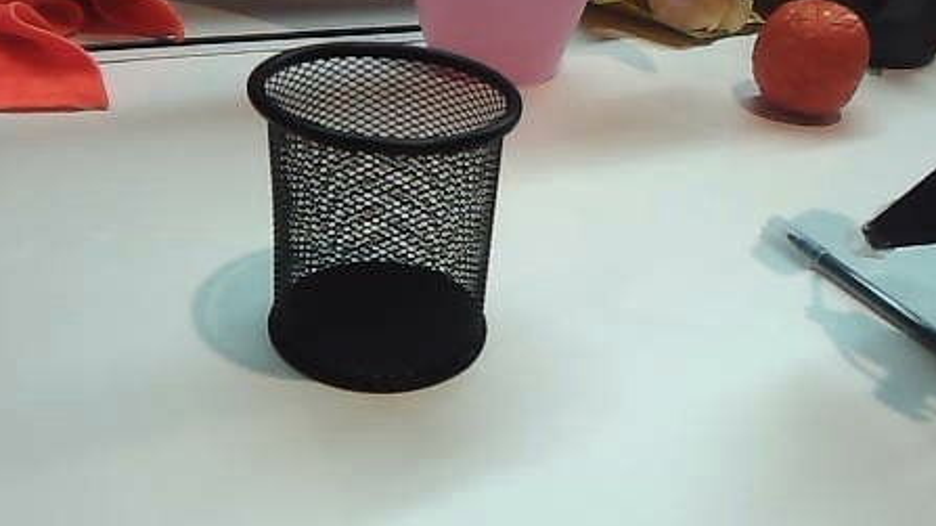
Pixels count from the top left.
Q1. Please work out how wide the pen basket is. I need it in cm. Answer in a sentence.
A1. It measures about 7.5 cm.

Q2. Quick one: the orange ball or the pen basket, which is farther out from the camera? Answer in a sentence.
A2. The more distant is the orange ball.

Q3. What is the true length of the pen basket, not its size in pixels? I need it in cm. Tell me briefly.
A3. Maybe 12.7 cm.

